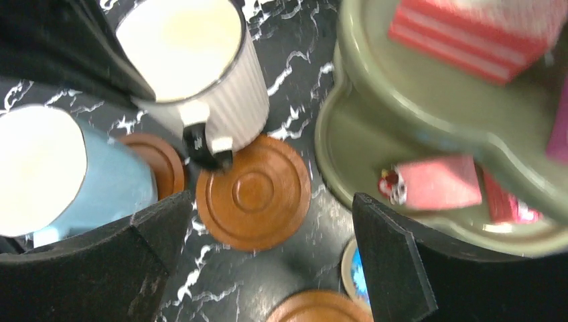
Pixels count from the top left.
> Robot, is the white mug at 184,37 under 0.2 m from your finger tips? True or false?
True
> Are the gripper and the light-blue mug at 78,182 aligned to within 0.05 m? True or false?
False
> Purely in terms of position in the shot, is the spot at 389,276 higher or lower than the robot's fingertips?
Lower
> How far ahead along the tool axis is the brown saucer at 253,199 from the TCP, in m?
0.069
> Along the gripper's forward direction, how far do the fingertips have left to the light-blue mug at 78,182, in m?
0.021
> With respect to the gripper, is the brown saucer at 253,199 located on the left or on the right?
left
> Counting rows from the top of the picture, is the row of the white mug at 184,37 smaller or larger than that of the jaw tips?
Smaller
